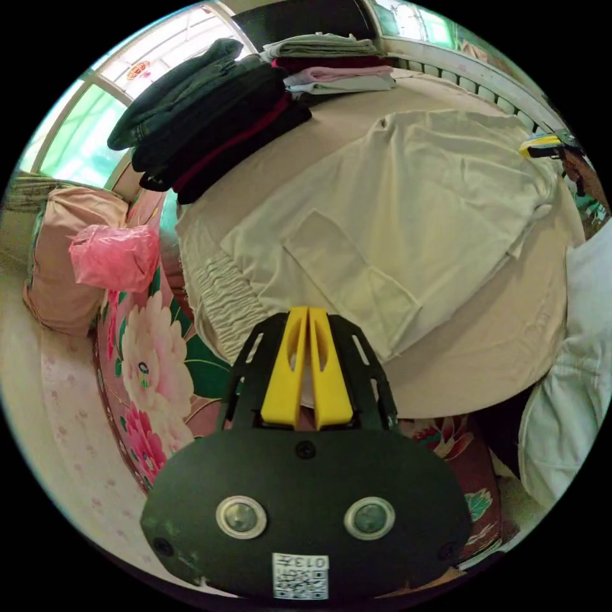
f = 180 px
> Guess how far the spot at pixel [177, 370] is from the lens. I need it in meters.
Around 0.358 metres.
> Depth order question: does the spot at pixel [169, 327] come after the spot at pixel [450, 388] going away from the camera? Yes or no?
Yes
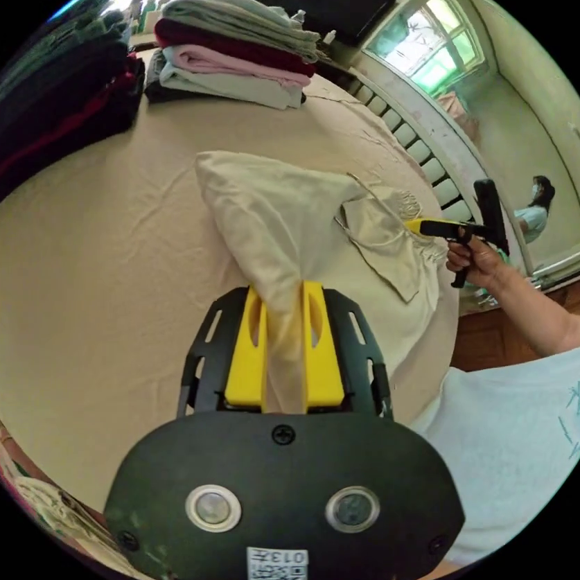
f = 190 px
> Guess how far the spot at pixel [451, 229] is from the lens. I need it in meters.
Around 0.265 metres.
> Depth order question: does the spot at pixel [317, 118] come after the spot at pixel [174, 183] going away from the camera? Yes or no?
Yes
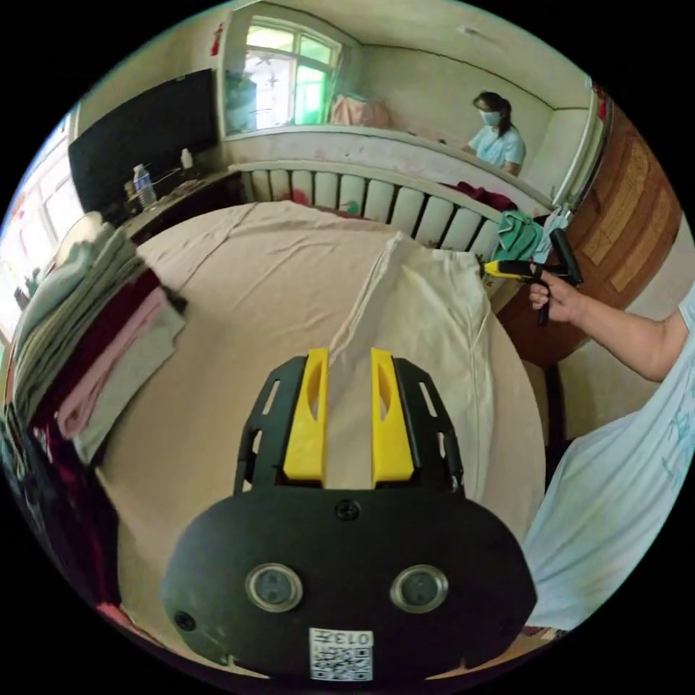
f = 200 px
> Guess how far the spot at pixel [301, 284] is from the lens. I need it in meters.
Around 0.349 metres.
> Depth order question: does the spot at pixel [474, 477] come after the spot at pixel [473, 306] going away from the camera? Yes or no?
No
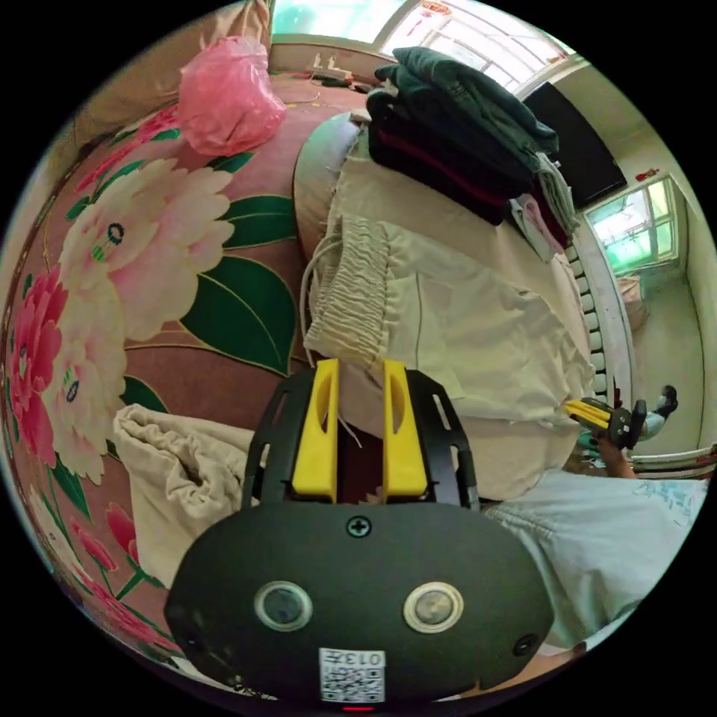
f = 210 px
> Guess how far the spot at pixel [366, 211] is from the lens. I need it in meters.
Around 0.267 metres.
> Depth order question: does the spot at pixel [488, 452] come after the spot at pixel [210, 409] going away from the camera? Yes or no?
Yes
